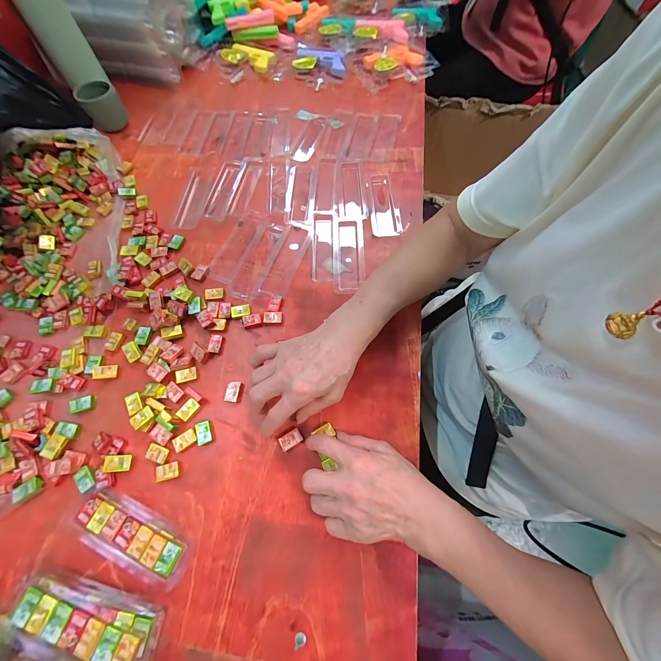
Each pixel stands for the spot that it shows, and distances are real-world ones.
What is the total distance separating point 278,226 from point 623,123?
1.275 ft

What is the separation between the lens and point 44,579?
276 millimetres

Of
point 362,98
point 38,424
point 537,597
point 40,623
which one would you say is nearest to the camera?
point 537,597

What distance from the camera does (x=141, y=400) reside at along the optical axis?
352 millimetres

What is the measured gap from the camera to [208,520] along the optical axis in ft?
1.01

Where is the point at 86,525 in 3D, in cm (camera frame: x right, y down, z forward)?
(-25.3, 20.2, 29.4)

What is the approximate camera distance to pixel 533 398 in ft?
0.81

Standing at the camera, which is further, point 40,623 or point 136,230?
point 136,230

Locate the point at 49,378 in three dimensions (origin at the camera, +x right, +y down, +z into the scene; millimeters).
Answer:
(-359, 61, 363)

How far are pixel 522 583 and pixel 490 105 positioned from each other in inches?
39.65

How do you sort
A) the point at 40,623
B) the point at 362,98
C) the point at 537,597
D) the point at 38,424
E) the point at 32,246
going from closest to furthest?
the point at 537,597, the point at 40,623, the point at 38,424, the point at 32,246, the point at 362,98

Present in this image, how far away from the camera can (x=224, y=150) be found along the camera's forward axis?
1.749 ft

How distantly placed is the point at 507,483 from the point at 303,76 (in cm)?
83.2

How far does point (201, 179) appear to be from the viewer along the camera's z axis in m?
0.50

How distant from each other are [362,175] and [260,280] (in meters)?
0.27

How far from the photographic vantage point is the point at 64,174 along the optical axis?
1.592 ft

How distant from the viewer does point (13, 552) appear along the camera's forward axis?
302 millimetres

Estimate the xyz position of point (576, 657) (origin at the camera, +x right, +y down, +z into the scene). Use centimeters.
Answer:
(18.7, 24.9, 21.6)

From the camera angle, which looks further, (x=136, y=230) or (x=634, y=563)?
(x=136, y=230)

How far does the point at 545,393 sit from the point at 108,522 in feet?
1.45

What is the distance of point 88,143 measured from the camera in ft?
1.64

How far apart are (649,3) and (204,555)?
2565mm

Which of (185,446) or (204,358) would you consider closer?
(185,446)
